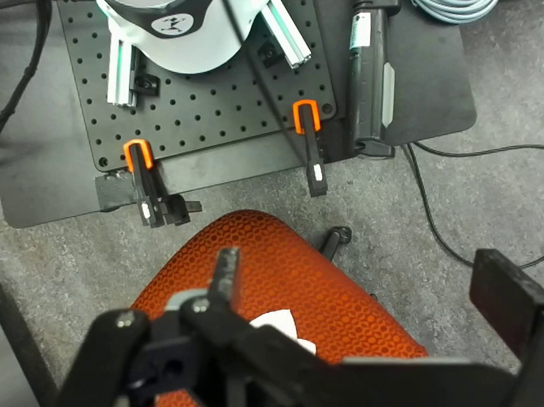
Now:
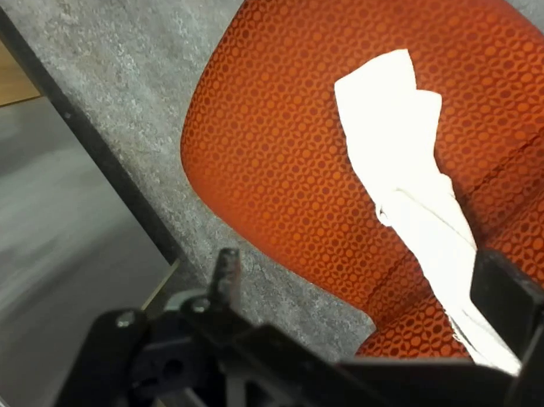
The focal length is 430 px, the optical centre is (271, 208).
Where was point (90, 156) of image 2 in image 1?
[10, 343]
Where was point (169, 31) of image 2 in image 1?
[112, 240]
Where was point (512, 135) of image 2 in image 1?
hidden
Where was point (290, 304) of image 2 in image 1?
out of view
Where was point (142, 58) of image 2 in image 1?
[82, 258]
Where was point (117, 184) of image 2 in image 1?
[32, 373]
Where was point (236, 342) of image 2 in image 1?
on the gripper
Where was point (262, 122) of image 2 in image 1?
hidden
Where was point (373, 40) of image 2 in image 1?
[265, 301]
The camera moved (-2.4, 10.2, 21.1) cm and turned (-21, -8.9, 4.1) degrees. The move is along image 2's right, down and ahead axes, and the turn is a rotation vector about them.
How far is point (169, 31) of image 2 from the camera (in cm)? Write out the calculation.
Same point in image 1: (112, 240)
Lens distortion: small
With the camera's turn undone = (112, 240) rotated by (21, 8.9, -4.1) degrees = (178, 90)
Parallax in y = 90 - 31 = 59 px
Pixels from centre = 90 - 208 = -118 px
Depth = (focal length · move down - pixels from centre · move ahead) / parallax = (430 · 10.2 - (-118) · 21.1) / 59 = (4386 - (-2489.8)) / 59 = 6875.8 / 59 = 116.5 cm
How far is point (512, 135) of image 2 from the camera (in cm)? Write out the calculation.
Same point in image 1: hidden, so can't triangulate
Estimated depth ≈ 58.8 cm
